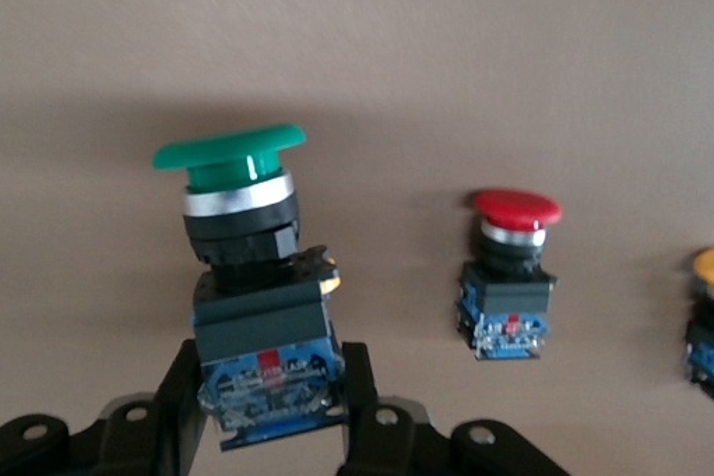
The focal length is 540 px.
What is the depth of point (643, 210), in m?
0.28
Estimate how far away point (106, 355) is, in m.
0.27
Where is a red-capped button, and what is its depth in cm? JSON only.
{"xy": [510, 275], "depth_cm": 25.7}
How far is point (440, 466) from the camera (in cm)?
10.7
